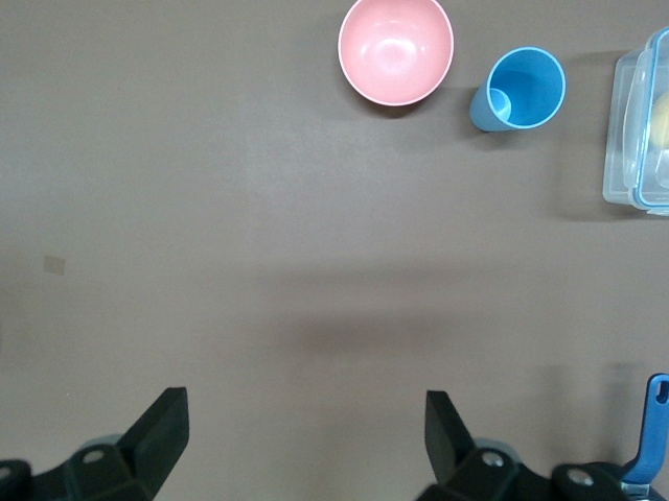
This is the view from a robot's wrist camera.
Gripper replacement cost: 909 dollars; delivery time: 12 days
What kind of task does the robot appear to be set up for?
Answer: Possibly picking up or moving tableware
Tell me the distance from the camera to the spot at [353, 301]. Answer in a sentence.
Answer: From the viewpoint of this photo, the spot at [353, 301] is 56.4 centimetres away.
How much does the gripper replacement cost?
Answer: The gripper replacement costs 909 dollars.
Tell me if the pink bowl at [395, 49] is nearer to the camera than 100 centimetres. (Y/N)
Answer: Y
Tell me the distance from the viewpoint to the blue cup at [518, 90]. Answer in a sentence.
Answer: The camera's distance to the blue cup at [518, 90] comes out to 49.7 centimetres.
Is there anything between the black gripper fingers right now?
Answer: No, the gripper is open and isn't holding anything.
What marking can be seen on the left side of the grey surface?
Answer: A small tan square patch
